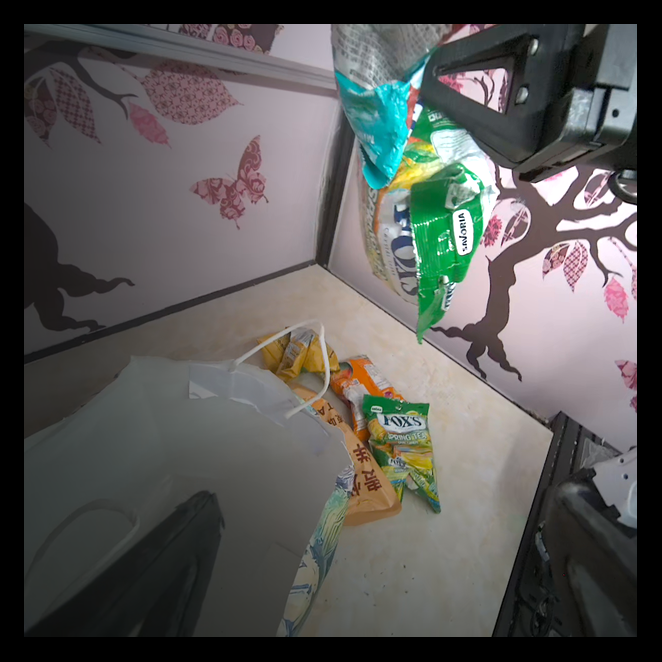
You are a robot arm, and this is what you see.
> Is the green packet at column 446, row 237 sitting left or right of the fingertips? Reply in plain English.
I'd say right.
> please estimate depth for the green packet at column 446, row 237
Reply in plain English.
It's roughly 17.7 cm from the lens.
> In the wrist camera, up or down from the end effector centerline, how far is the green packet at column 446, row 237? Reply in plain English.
4.2 cm up in the wrist view.
